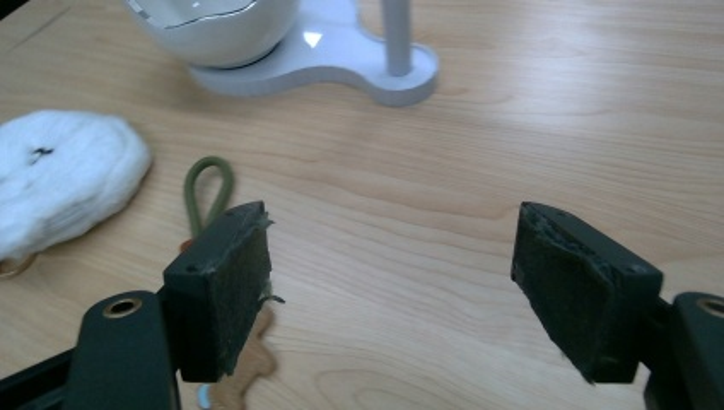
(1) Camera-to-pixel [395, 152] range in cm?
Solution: 25.6 centimeters
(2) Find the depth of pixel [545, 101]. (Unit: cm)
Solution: 26.6 centimeters
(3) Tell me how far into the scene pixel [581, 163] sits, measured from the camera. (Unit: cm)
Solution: 23.5 centimeters
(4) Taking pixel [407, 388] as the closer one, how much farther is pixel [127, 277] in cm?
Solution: 5.2 centimeters
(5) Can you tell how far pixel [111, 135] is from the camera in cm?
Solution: 26.4 centimeters
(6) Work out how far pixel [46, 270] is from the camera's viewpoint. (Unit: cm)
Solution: 23.8 centimeters
